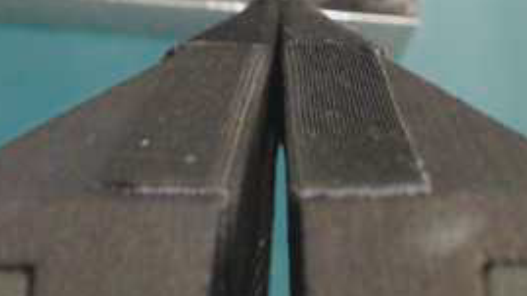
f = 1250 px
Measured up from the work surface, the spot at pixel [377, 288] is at 25 centimeters.
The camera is 32 centimeters above the work surface.
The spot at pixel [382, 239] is 25 centimeters above the work surface.
